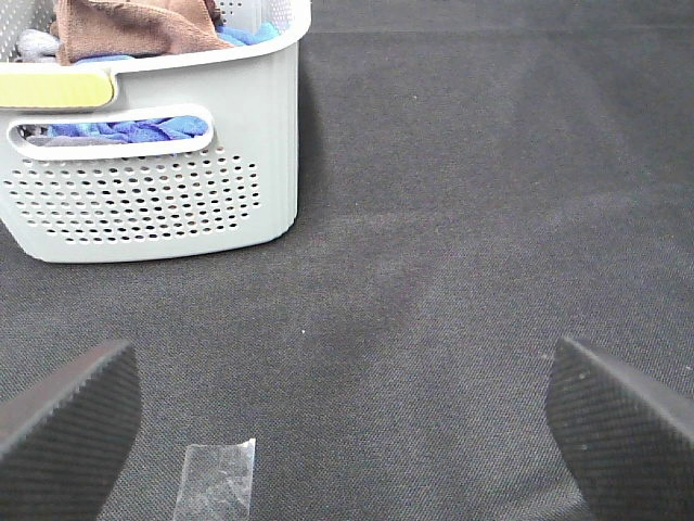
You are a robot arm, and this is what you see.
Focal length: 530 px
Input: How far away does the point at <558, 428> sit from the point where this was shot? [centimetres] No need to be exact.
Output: 12 centimeters
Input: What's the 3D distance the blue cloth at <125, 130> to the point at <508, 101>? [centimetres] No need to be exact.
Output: 40 centimeters
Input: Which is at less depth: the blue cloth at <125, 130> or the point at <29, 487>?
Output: The point at <29, 487>
